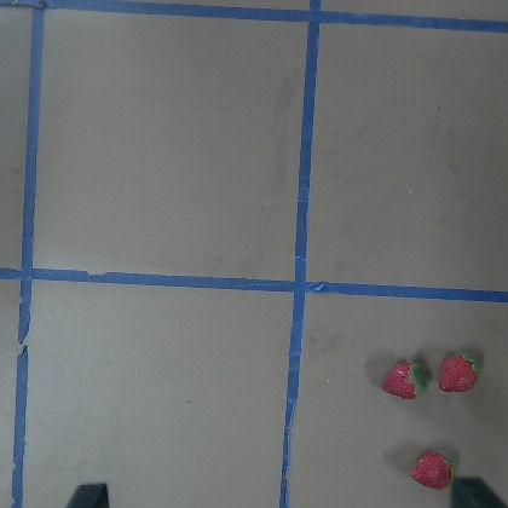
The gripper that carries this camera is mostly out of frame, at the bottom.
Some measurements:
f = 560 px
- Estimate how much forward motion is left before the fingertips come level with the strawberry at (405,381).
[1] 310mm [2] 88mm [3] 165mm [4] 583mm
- 1
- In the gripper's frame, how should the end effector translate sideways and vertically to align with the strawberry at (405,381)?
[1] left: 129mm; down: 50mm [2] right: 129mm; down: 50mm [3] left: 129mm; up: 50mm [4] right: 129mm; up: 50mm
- 2
